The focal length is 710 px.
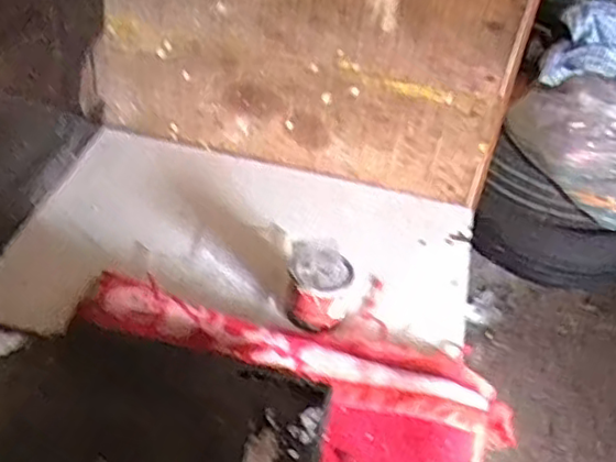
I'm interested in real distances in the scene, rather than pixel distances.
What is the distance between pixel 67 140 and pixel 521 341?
118.7cm

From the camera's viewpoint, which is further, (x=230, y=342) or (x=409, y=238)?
(x=409, y=238)

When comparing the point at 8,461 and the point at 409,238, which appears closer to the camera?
the point at 8,461

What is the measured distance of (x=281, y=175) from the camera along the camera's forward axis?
3.227 ft

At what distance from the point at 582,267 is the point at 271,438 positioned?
4.462 ft

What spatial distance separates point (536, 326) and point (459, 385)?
3.507 feet

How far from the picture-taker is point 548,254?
5.787ft

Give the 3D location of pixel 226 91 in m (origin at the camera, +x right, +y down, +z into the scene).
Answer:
(-0.113, -0.192, 0.977)

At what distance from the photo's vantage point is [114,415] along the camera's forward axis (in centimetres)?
62.5

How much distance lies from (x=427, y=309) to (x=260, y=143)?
13.67 inches

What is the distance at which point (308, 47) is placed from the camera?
0.914 metres

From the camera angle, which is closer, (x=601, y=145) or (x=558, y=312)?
(x=601, y=145)

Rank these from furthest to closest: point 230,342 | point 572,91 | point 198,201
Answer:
point 572,91
point 198,201
point 230,342

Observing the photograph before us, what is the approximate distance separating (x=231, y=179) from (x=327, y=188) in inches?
5.17

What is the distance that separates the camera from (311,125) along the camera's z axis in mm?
981

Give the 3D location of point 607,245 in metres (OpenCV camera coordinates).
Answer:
(0.726, 0.036, 1.735)

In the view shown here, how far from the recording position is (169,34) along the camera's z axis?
93.8cm

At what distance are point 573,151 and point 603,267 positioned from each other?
15.58 inches

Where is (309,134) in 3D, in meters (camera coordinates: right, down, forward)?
(0.002, -0.134, 0.990)

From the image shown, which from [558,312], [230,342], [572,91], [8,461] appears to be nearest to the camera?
[8,461]

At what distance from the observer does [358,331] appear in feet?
2.631

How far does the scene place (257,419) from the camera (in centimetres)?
63.0

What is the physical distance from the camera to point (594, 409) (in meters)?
1.591
